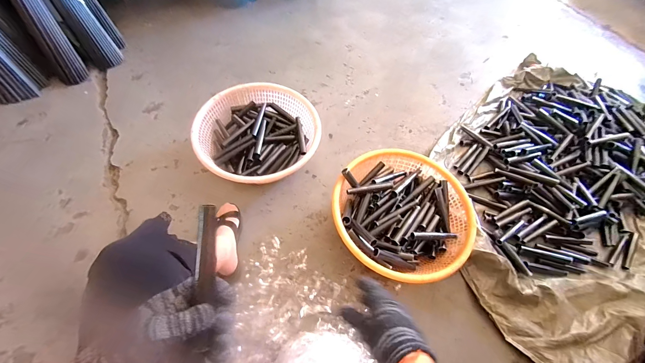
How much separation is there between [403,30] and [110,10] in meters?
1.489

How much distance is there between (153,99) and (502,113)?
4.597 feet

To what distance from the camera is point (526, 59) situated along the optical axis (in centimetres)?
132.4

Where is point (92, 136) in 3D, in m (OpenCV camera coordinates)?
(-0.811, -0.159, 0.961)

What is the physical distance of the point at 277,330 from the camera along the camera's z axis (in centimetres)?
67.3

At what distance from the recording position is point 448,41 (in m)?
1.415

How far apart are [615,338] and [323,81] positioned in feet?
4.133

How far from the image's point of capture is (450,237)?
814mm

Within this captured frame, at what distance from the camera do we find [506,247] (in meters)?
0.810

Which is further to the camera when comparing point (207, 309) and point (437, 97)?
point (437, 97)

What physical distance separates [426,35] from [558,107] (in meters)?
0.702

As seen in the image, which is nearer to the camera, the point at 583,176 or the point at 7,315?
the point at 7,315

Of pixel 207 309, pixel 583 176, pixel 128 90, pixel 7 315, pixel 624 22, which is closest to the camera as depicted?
pixel 207 309

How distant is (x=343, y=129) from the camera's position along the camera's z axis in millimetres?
1075

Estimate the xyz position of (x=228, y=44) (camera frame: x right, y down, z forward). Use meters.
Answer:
(-0.414, -0.603, 1.205)

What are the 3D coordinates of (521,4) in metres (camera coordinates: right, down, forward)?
(1.197, -1.067, 1.641)

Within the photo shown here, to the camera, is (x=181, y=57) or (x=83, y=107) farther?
(x=181, y=57)

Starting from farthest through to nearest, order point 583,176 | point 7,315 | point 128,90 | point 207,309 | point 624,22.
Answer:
point 624,22 > point 128,90 > point 583,176 > point 7,315 > point 207,309

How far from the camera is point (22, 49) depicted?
1.006 m

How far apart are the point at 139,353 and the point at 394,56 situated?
140.8 cm

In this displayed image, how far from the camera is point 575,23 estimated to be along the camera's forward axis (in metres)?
1.547

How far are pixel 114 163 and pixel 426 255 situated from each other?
105.7 centimetres

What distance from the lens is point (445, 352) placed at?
0.723m
